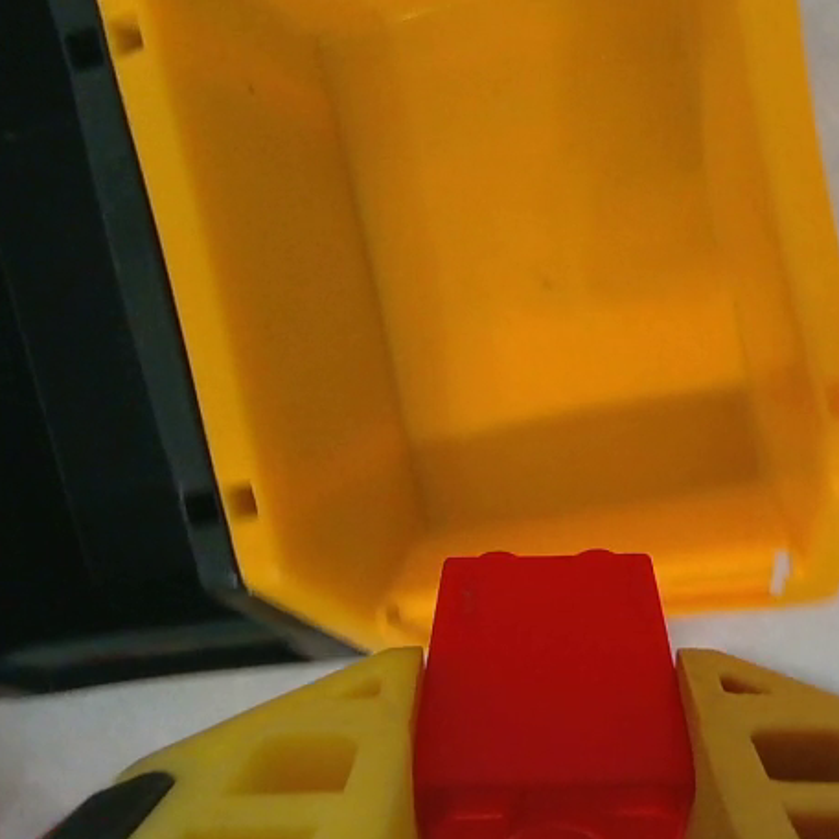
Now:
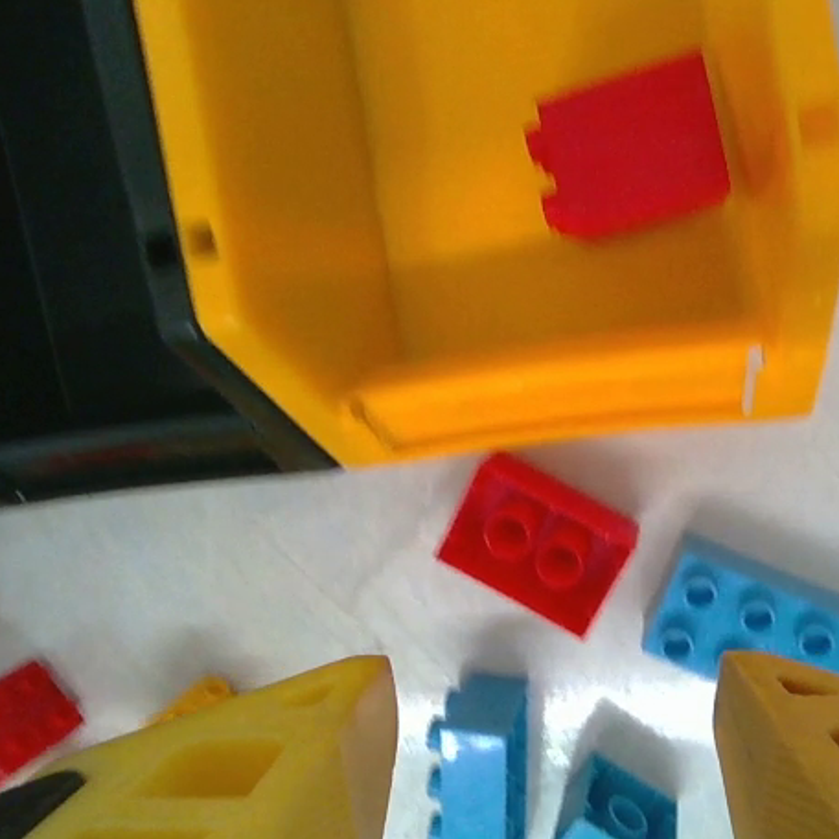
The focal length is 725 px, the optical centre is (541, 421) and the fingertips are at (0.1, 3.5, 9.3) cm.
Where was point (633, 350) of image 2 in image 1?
[665, 551]
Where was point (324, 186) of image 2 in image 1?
[350, 392]
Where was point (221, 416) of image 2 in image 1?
[255, 626]
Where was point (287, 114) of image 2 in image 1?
[313, 337]
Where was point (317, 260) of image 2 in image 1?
[347, 472]
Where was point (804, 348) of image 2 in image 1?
[832, 560]
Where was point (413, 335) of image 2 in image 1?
[438, 508]
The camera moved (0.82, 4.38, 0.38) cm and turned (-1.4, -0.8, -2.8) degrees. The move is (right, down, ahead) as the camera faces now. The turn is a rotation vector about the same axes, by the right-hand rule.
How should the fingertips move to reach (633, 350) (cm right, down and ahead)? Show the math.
Match in image 1: (665, 551)
Lens distortion: small
Corrected for the turn = (665, 551) rotated by (1.4, 0.8, 2.8) degrees = (669, 539)
Parallax in y = 539 - 350 = 189 px
Pixels from centre = 539 - 421 = 118 px
Depth = (focal length * move down - pixels from centre * move ahead) / parallax = (725 * 4.38 - 118 * 0.38) / 189 = (3175.5 - 44.84) / 189 = 3130.66 / 189 = 16.6 cm
Right of the camera = (x - centre x) * depth / focal length = (633 - 541) * 16.6 / 725 = 2.1 cm
Down from the camera = (y - centre y) * depth / focal length = (350 - 421) * 16.6 / 725 = -1.6 cm
Offset = (right, down, depth) - fingertips = (2.1, -1.6, 16.6) - (0.1, 3.5, 9.3) = (2.0, -5.1, 7.3) cm
Is that point where the fingertips would close? no
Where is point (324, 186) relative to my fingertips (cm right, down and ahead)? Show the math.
Match in image 1: (350, 392)
Lens distortion: small
Corrected for the turn = (350, 392) rotated by (1.4, 0.8, 2.8) degrees = (363, 365)
Parallax in y = 365 - 186 = 179 px
Pixels from centre = 365 - 421 = -56 px
Depth = (focal length * move down - pixels from centre * move ahead) / parallax = (725 * 4.38 - (-56) * 0.38) / 179 = (3175.5 - (-21.28)) / 179 = 3196.78 / 179 = 17.9 cm
Right of the camera = (x - centre x) * depth / focal length = (324 - 541) * 17.9 / 725 = -5.4 cm
Down from the camera = (y - centre y) * depth / focal length = (186 - 421) * 17.9 / 725 = -5.8 cm
Offset = (right, down, depth) - fingertips = (-5.4, -5.8, 17.9) - (0.1, 3.5, 9.3) = (-5.5, -9.3, 8.6) cm
Is that point where the fingertips would close? no
